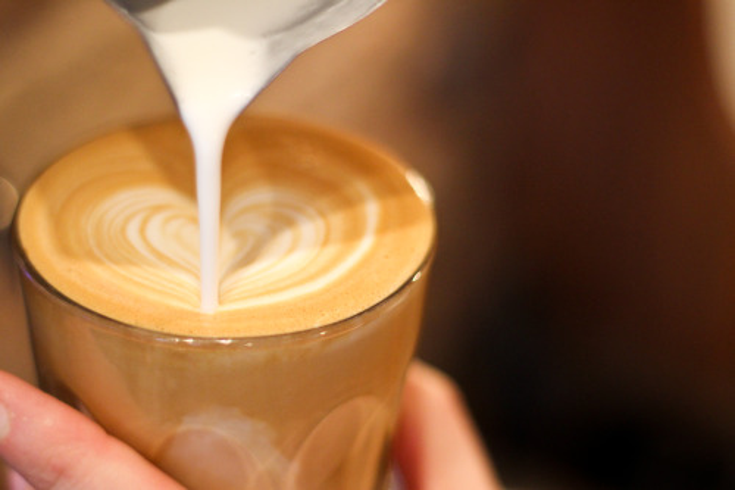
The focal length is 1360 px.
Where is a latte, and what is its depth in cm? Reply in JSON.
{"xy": [268, 318], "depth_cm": 26.8}
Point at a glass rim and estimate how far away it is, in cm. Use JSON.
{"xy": [213, 339], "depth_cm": 25.6}
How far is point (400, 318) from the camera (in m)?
0.28
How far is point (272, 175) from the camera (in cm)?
31.3
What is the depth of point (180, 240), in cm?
29.3
